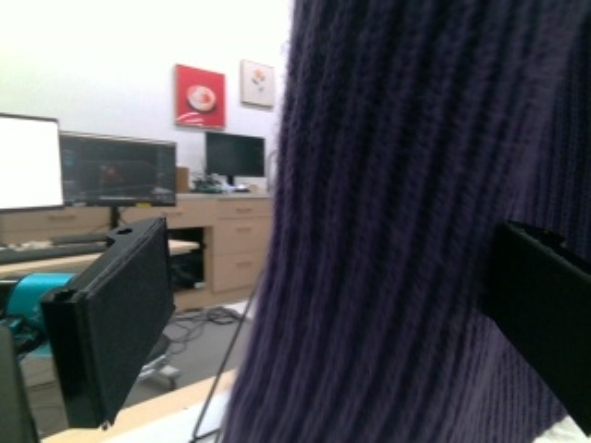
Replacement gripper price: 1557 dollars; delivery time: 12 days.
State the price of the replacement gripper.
The replacement gripper costs 1557 dollars.
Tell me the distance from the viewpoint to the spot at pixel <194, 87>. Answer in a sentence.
The z-distance from the camera to the spot at pixel <194, 87> is 3.4 m.
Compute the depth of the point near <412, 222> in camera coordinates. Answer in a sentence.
Along the camera's viewing axis, the point near <412, 222> is 0.1 m out.
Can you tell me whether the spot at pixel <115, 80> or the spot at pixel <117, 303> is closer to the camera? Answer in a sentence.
In this photo, of the spot at pixel <115, 80> and the spot at pixel <117, 303>, the one closer to the camera is the spot at pixel <117, 303>.
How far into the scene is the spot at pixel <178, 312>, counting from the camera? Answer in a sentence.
The depth of the spot at pixel <178, 312> is 2.9 m.
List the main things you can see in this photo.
Dark purple fabric, black gripper fingers, monitors, desks, drawers, cables, two wall pictures
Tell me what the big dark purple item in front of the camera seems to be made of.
It seems to be made of a soft, ribbed knit fabric.
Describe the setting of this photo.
It looks like an office or lab with white walls and a grey floor.
